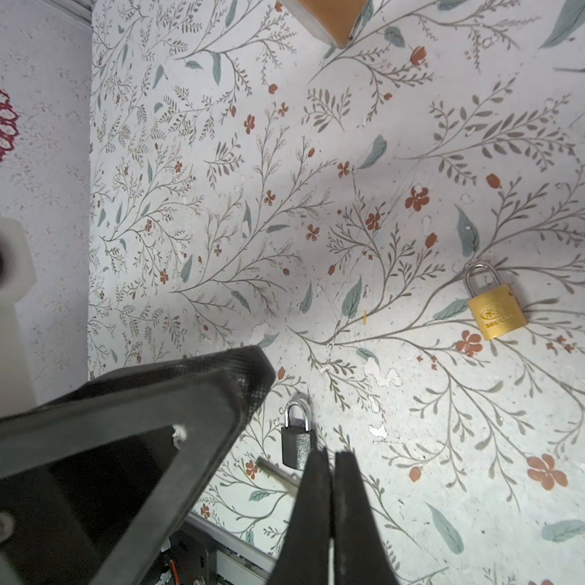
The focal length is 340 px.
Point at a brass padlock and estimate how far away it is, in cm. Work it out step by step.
Position in the image: (497, 312)
Edges: (473, 263), (507, 332)
Size in the image = sqrt((507 - 473)^2 + (332 - 263)^2) = 77 px
Physical size: about 4.4 cm
Depth = focal length * physical size / size in the image = 340 * 4.4 / 77 = 19.4 cm
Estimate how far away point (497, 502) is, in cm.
19.7
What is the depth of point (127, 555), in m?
0.084
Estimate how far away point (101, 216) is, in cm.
52.8
